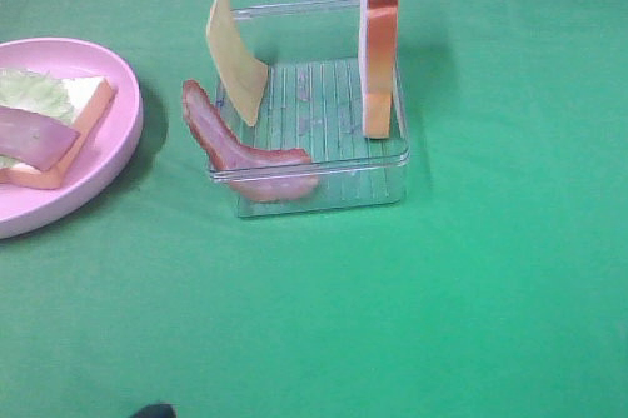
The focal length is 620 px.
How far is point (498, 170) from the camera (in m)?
0.46
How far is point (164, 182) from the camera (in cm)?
46.3
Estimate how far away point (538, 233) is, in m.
0.42
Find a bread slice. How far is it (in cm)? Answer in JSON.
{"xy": [382, 85], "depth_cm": 44.2}
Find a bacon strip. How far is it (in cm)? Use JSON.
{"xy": [227, 153], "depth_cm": 42.0}
